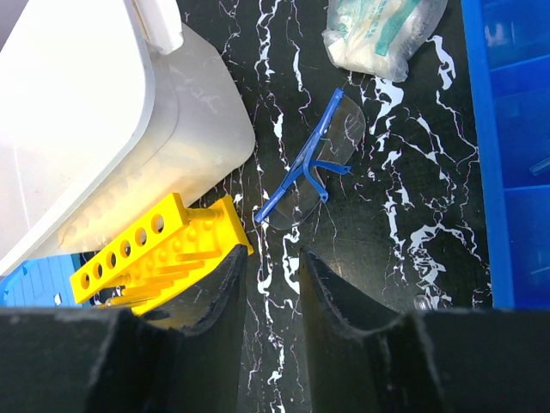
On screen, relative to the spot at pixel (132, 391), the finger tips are higher.
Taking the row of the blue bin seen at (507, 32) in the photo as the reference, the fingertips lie below it.
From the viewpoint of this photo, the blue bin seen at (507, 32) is 10.7 in away.
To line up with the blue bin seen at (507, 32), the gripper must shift right.
